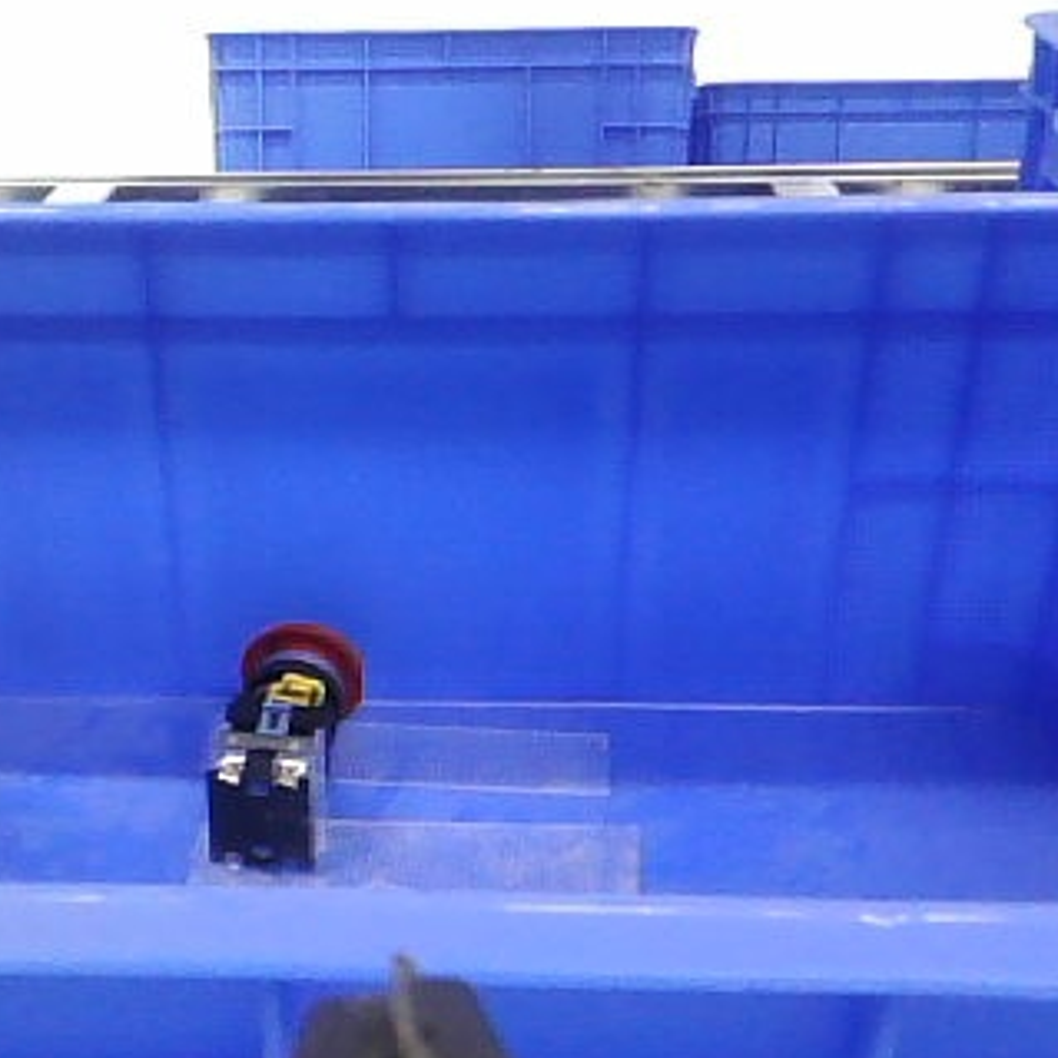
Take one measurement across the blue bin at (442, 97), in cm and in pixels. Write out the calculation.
Actual span ≈ 42.0 cm
Edge pixels: (214, 102), (692, 96)
Span in pixels = √((692 − 214)² + (102 − 96)²) = 478 px
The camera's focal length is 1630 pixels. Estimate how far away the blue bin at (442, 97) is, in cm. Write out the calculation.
Distance = focal length × actual span / span in pixels = 1630 × 42.0 / 478 = 143.2 cm
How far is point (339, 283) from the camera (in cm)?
45.9
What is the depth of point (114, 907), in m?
0.188
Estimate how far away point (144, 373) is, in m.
0.475
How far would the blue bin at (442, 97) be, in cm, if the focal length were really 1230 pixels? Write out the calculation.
Distance = focal length × actual span / span in pixels = 1230 × 42.0 / 478 = 108.1 cm
